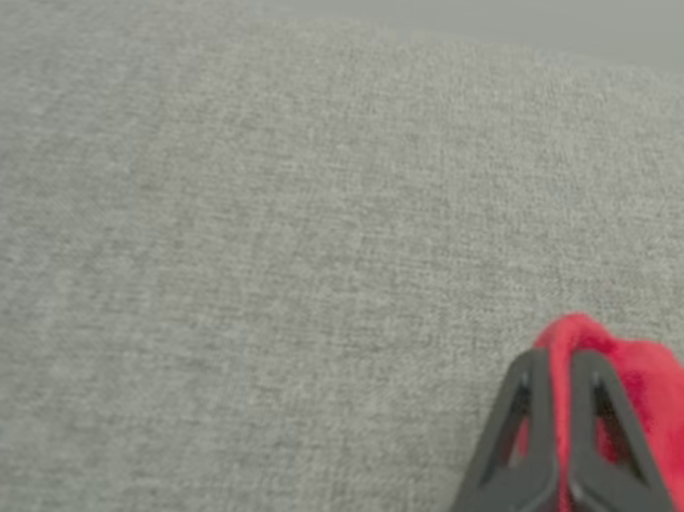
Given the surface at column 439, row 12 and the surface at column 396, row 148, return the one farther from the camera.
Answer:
The surface at column 439, row 12
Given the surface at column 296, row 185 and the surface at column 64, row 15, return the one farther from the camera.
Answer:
The surface at column 64, row 15
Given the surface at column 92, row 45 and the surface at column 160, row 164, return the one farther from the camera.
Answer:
The surface at column 92, row 45
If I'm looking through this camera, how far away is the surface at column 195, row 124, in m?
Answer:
Roughly 0.180 m
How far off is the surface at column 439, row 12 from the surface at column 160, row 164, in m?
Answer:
Roughly 0.424 m
